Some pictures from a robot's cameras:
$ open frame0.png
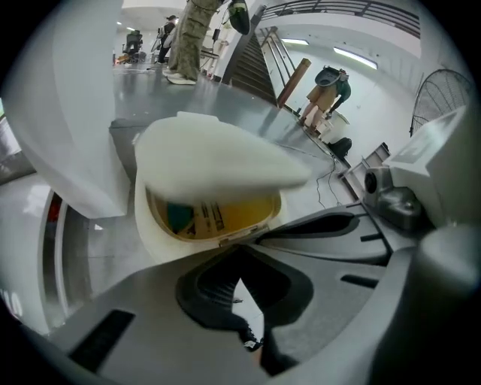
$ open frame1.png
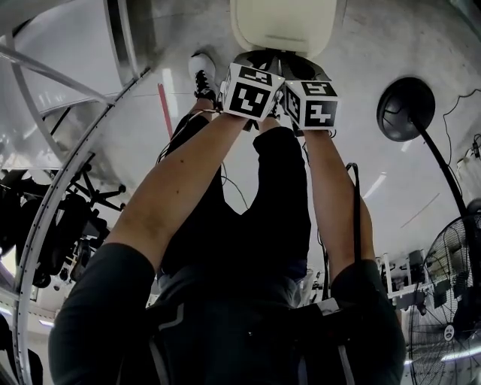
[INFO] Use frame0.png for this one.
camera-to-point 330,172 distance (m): 1.4
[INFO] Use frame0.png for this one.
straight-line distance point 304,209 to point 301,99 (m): 3.9
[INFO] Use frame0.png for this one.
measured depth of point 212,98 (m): 0.7
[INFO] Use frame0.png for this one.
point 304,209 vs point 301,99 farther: point 301,99
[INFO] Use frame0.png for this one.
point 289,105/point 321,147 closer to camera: point 321,147
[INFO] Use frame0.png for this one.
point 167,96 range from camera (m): 0.5
